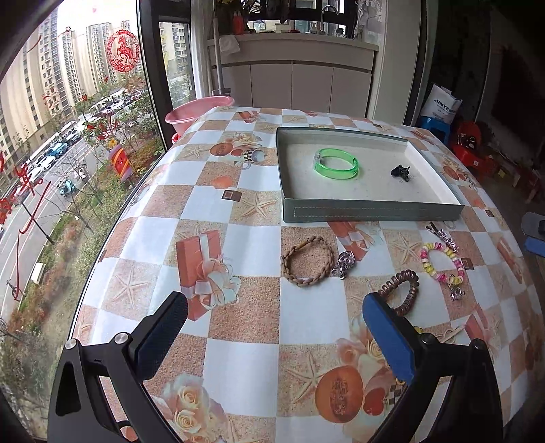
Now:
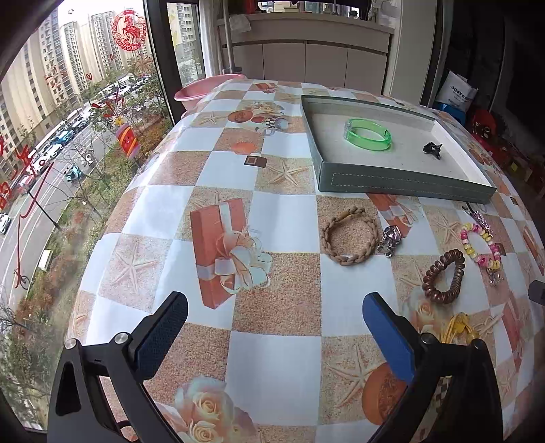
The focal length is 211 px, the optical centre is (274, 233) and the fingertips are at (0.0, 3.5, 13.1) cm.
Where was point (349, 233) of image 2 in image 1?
[308, 259]
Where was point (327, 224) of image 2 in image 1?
[288, 252]
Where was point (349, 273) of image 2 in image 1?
[305, 293]
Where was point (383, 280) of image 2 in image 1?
[335, 299]
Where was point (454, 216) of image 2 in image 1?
[415, 237]
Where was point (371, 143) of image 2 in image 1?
[338, 173]
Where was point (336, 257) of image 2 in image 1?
[293, 280]
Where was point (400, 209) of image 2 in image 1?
[358, 235]
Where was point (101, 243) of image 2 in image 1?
[101, 265]
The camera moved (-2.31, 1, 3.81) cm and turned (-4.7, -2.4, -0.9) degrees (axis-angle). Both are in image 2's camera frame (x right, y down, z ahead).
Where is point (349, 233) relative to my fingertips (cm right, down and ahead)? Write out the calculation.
Same point in image 1: (308, 259)
Lens distortion: too large to triangulate
Depth by eye: about 18.0 cm
Right of the camera: about 6.7 cm
Down from the camera: about 0.0 cm
From the fingertips = (right, down, depth) - fingertips = (6.7, 0.0, 18.0) - (0.0, 3.5, 13.1) = (6.7, -3.5, 4.9) cm
Between the fingers? no
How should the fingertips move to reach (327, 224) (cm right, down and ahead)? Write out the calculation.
Same point in image 1: (288, 252)
Lens distortion: too large to triangulate
Depth by eye: about 17.6 cm
Right of the camera = (x - centre x) * depth / focal length = (327 - 274) * 17.6 / 211 = 4.4 cm
Down from the camera = (y - centre y) * depth / focal length = (224 - 233) * 17.6 / 211 = -0.8 cm
From the fingertips = (right, down, depth) - fingertips = (4.4, -0.8, 17.6) - (0.0, 3.5, 13.1) = (4.4, -4.3, 4.5) cm
Between the fingers? no
